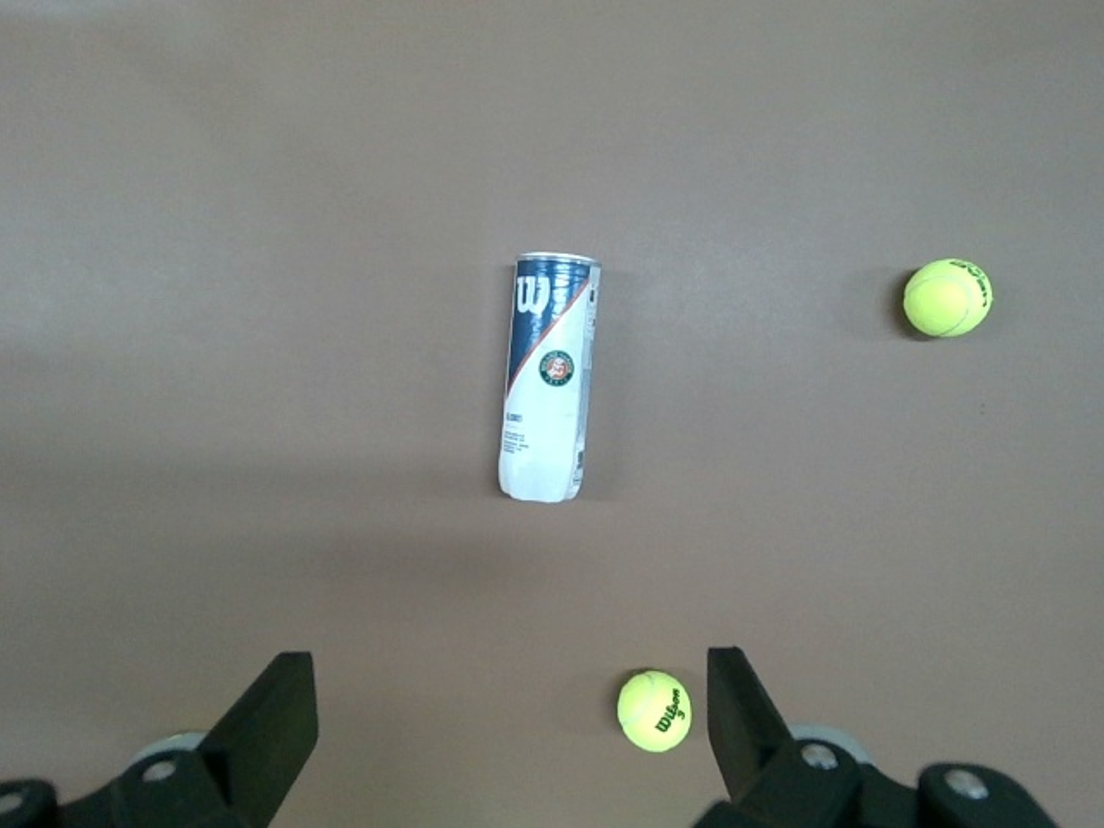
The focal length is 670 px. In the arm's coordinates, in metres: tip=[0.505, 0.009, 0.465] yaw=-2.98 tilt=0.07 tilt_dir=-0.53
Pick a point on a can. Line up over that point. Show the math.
Can: at (542, 452)
Where the gripper would land: (566, 453)
Offset right in the image ≈ -0.020 m
Offset up in the image ≈ 0.001 m
Image right, in the arm's axes = (cos(yaw), sin(yaw)) = (cos(-2.98), sin(-2.98)) = (-0.987, -0.161)
Image up, in the arm's axes = (-sin(yaw), cos(yaw)) = (0.161, -0.987)
Move = offset right × image right + offset up × image up = -0.020 × (-0.987, -0.161) + 0.001 × (0.161, -0.987) = (0.020, 0.002) m
Goal = tip + move = (0.505, 0.009) + (0.020, 0.002) = (0.525, 0.011) m
Distance to move = √(0.020² + 0.002²) = 0.02010 m
Lined up before moving (within 0.02 m)? 0.02010 ≥ 0.02, so no
